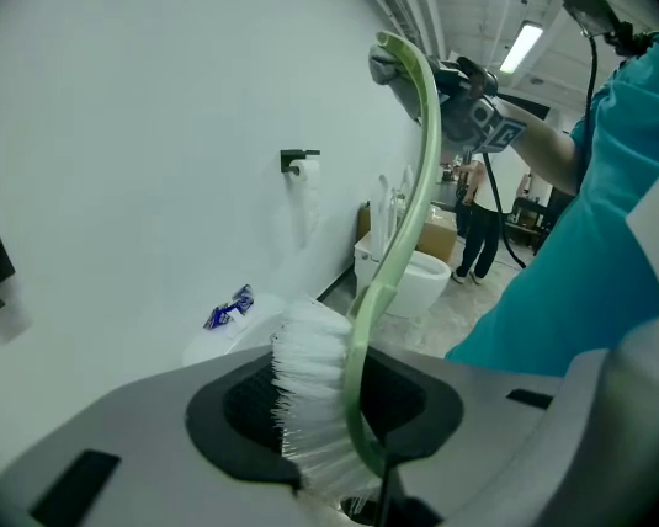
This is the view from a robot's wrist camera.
How far is the spot at pixel (x=330, y=280) from where the picture was taken? Roughly is fine.
Answer:
149 centimetres
Check the photo: how much farther is the spot at pixel (x=313, y=251) than the white bristles near (x=309, y=394)? Roughly is fine.
Answer:
108 centimetres
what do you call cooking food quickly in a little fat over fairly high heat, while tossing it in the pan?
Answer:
sautéing
The toilet brush near (x=355, y=377) — depth? Roughly is fine.
Answer:
8 centimetres
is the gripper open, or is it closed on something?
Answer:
closed on something
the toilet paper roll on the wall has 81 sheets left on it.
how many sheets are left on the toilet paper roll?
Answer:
the roll has 81 sheets left.
the depth at the spot at pixel (x=347, y=126)? Roughly is fine.
Answer:
101 centimetres
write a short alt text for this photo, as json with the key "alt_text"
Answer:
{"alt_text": "a gripper holding a green-handled brush with white bristles, with a white toilet in the background"}
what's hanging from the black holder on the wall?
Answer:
a roll of toilet paper
